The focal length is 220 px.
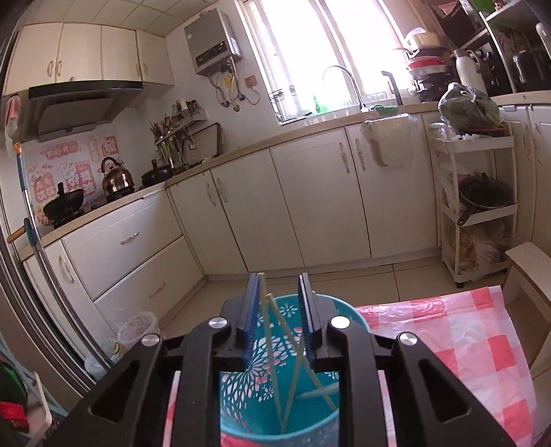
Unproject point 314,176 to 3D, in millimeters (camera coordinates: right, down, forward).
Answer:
(182, -219, 1012)

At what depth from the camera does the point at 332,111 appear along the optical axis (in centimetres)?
136.3

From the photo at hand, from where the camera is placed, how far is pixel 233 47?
1.222 meters

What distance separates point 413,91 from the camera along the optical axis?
1095 millimetres

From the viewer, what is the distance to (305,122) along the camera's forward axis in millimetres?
1453

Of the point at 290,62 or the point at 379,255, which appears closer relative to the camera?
the point at 379,255

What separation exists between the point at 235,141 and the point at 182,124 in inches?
18.36

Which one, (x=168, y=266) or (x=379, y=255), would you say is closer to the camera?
(x=379, y=255)

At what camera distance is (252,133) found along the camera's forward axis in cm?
156.2

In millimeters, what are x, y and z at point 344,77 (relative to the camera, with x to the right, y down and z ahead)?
(475, -1022, 1256)

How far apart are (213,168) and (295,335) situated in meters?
1.120

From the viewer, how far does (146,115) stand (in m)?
1.635

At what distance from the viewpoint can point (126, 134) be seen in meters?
1.523

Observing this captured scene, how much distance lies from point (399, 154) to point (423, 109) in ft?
0.912

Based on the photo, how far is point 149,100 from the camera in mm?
1603

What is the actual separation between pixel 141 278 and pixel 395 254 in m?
1.368

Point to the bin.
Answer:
(275, 424)

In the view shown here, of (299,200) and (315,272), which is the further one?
(315,272)
